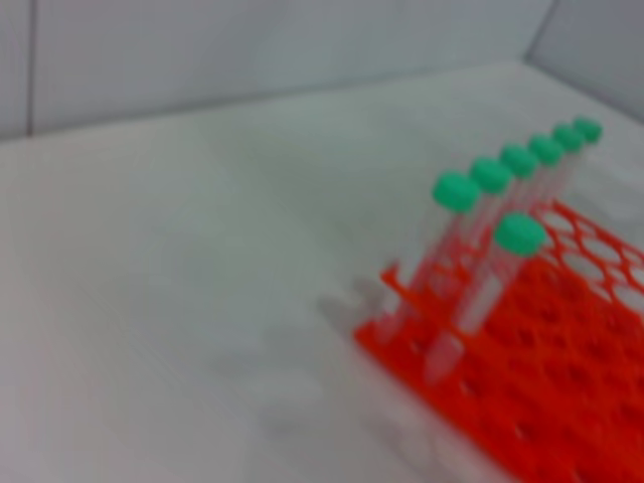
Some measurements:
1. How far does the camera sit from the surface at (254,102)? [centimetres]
It's 55.9 cm away.
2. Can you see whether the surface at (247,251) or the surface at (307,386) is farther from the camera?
The surface at (247,251) is deeper.
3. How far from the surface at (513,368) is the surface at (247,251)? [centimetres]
The distance is about 17.4 cm.
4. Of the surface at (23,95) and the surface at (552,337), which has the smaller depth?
That's the surface at (552,337).
